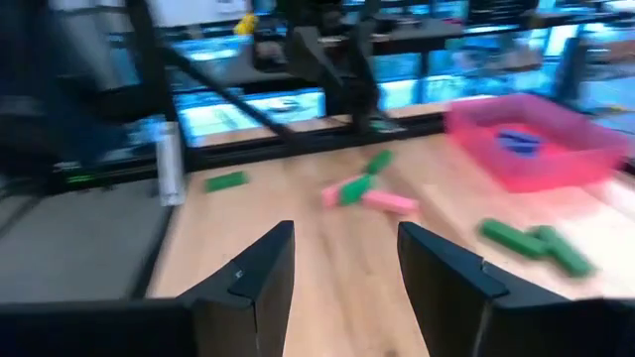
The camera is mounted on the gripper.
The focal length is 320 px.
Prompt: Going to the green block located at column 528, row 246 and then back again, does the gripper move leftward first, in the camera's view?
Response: no

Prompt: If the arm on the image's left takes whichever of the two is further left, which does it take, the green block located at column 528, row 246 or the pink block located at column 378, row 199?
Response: the pink block

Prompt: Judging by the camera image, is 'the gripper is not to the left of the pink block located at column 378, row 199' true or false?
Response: false

